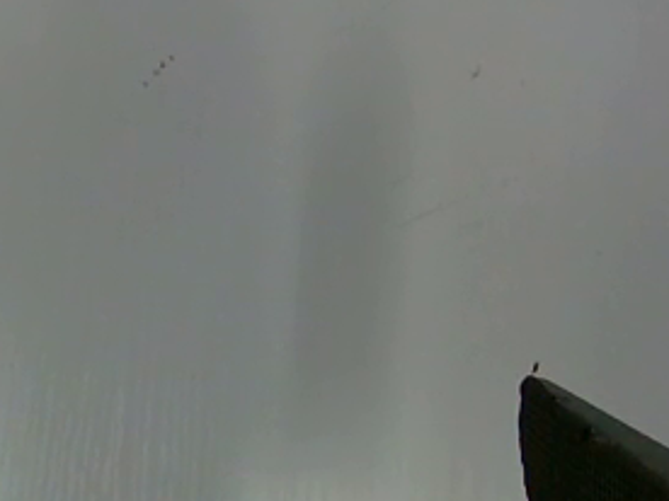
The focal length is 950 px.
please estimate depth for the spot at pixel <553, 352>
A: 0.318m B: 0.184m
A
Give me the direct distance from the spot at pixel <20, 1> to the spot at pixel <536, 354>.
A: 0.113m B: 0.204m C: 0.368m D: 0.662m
B
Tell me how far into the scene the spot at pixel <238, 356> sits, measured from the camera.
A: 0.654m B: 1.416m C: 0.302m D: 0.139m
C
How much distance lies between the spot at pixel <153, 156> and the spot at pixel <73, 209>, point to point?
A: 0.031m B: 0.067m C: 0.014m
A
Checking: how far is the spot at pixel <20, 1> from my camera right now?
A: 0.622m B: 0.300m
B
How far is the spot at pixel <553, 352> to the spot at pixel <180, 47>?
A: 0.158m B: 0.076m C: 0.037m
A
